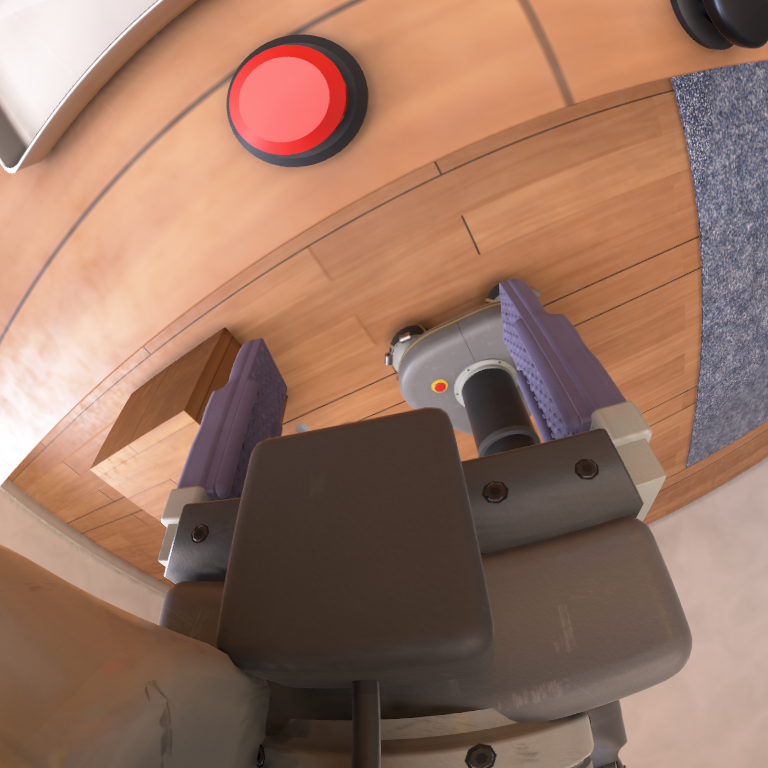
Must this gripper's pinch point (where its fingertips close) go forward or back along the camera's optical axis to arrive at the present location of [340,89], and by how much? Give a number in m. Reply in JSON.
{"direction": "back", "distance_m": 0.034}

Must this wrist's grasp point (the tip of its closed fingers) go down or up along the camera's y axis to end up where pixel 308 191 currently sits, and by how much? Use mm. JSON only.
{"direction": "up", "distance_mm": 76}

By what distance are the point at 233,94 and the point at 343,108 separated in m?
0.045

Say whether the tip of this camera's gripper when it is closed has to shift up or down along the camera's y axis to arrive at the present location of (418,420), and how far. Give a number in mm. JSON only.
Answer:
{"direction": "down", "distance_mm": 24}

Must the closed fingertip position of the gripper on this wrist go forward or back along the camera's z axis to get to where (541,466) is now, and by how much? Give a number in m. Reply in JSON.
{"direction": "back", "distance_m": 0.089}

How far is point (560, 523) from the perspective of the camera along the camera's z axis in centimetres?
5.9

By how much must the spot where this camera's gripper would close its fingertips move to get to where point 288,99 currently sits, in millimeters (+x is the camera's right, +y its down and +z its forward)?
(-37, -91, -36)

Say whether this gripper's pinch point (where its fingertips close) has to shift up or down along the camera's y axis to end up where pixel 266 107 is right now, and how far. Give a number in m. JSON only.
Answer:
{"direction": "up", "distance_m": 0.089}

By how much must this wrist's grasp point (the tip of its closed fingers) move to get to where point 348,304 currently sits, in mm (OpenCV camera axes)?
(-115, -237, 1091)

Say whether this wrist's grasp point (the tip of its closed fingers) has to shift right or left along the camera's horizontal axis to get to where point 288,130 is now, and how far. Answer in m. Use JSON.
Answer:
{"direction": "left", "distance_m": 0.038}

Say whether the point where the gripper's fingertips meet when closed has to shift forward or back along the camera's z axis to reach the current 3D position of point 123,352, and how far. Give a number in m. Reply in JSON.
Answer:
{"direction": "forward", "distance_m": 0.073}

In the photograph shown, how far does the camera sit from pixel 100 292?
0.657 ft

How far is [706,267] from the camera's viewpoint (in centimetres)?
113.4

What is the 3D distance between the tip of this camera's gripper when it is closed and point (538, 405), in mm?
66

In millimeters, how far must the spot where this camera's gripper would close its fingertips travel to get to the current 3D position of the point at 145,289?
156

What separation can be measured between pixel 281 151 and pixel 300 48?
45 mm

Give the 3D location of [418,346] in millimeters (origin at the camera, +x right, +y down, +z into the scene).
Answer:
(97, -105, 1099)

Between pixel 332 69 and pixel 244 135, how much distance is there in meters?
0.045

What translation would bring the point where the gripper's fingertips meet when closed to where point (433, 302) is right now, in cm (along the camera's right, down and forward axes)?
(16.0, -24.5, 109.9)

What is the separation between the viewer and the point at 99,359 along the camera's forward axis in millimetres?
232
